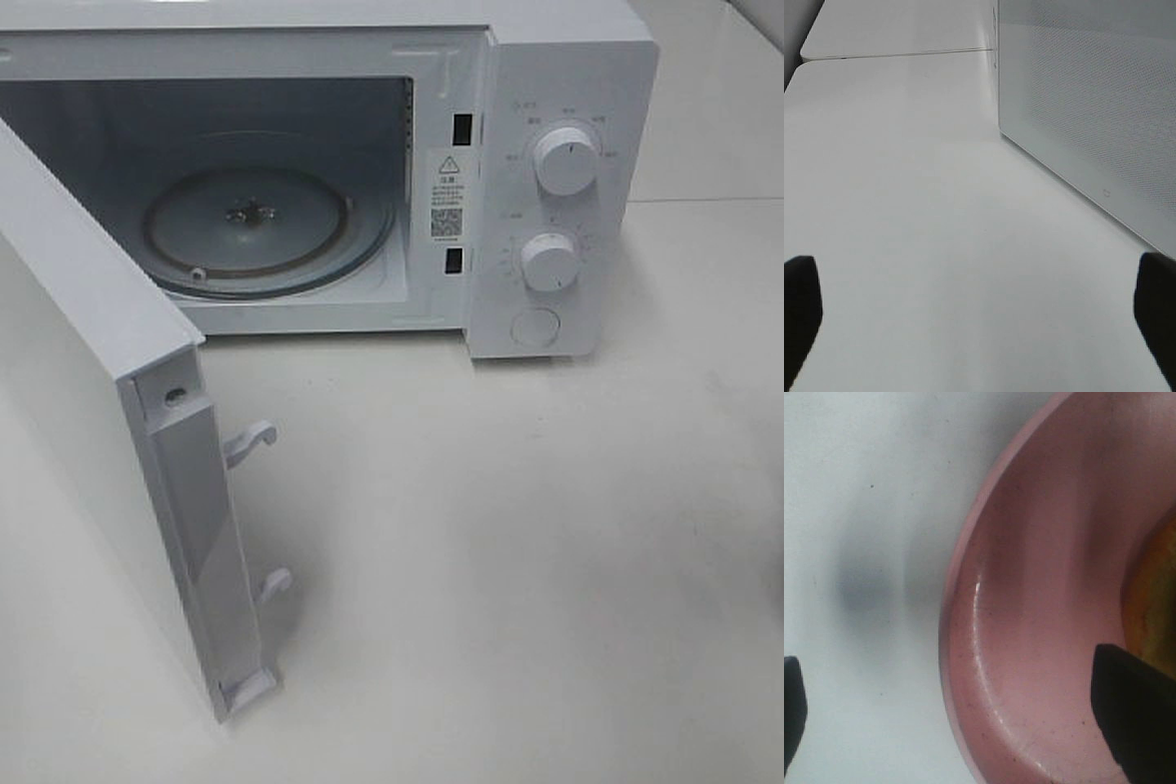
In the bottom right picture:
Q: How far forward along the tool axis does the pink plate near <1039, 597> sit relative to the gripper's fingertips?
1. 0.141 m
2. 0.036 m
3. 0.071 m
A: 2
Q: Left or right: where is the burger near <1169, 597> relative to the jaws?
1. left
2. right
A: 2
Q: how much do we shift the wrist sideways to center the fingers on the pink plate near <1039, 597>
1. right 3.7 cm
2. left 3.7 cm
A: 1
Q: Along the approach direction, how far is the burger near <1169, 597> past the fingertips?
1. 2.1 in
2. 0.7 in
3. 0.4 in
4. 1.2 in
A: 4
